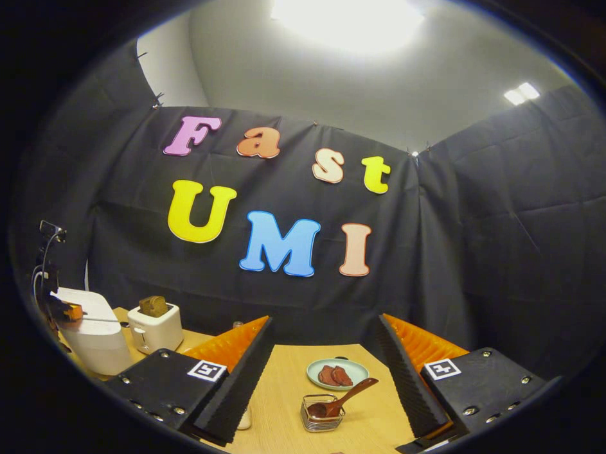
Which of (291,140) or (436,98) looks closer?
(291,140)

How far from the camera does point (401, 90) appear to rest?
1498 mm

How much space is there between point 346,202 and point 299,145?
44.6 cm

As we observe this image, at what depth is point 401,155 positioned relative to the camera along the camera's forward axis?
119.9 centimetres

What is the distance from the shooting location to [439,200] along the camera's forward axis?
962mm

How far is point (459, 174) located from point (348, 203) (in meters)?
0.647

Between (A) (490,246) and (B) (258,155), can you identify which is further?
(B) (258,155)

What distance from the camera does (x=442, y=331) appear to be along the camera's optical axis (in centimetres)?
68.7

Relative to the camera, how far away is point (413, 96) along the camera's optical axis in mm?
1510

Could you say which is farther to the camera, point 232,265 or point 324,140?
point 324,140

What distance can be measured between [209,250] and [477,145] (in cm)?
148.5

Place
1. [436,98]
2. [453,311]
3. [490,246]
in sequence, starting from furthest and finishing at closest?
[436,98]
[453,311]
[490,246]

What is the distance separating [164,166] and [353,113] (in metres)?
2.157

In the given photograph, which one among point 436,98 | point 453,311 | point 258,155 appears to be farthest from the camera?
point 436,98

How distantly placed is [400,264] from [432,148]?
0.882m

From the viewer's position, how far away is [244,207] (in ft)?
3.124

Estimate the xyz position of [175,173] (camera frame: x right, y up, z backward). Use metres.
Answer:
(-0.661, 0.309, -0.887)

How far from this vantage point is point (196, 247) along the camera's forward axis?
87.7 cm

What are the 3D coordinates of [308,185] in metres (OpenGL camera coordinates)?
(0.027, 0.234, -1.027)

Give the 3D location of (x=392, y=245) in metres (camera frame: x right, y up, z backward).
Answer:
(0.472, -0.112, -1.027)

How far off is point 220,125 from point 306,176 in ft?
1.986

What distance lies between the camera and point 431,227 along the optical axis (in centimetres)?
96.3

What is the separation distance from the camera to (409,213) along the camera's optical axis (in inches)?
41.79
